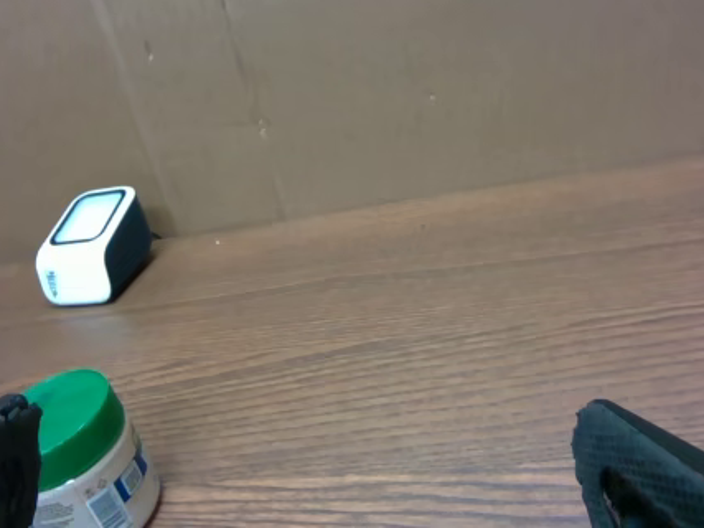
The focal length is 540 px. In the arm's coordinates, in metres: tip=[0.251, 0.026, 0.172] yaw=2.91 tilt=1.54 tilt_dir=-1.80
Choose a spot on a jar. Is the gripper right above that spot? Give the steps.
Jar: pixel (99, 484)
Going straight down, the gripper lands: below the picture
Gap right in the picture ~ -0.149 m
Gap up in the picture ~ 0.118 m
Picture right, in the arm's axes = (cos(yaw), sin(yaw)) = (cos(2.91), sin(2.91)) = (-0.973, 0.230)
Picture up, in the arm's axes = (-sin(yaw), cos(yaw)) = (-0.230, -0.973)
Move = gap right * picture right + gap up * picture up = -0.149 * (-0.973, 0.230) + 0.118 * (-0.230, -0.973) = (0.118, -0.149) m
Target = tip + move = (0.251, 0.026) + (0.118, -0.149) = (0.369, -0.123) m
Length of the move = sqrt(0.118**2 + (-0.149)**2) = 0.190 m
Lined up (within 0.02 m)? 0.190 >= 0.02, so no
